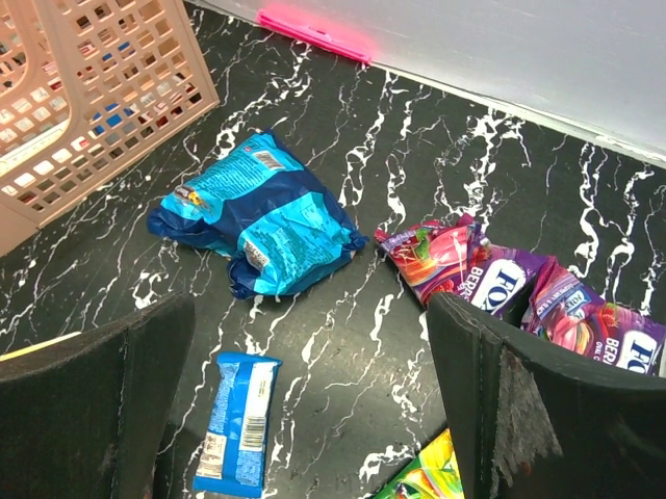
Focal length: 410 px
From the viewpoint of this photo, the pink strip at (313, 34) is 52.9 cm away.
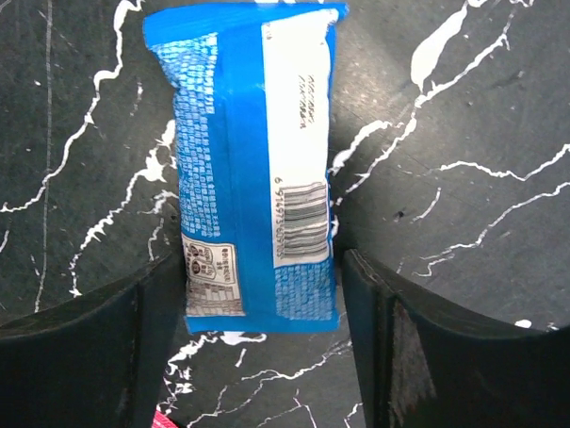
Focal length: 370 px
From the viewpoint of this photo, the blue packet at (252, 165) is 11.7 cm away.
